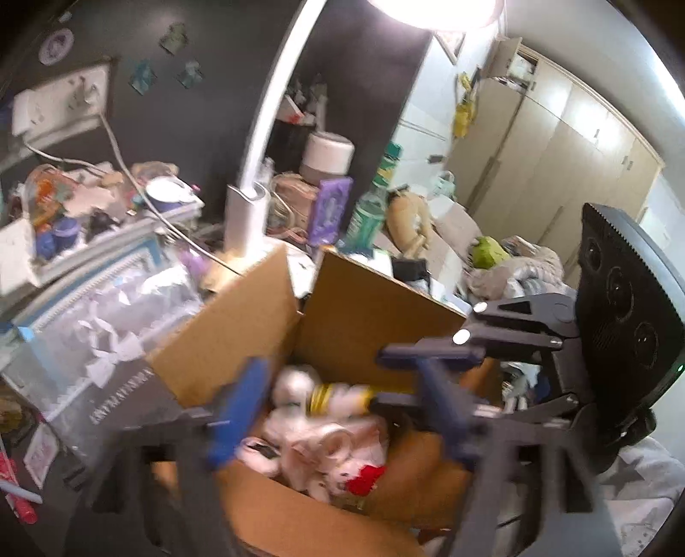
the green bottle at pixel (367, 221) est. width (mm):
50
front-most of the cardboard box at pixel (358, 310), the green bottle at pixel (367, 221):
cardboard box
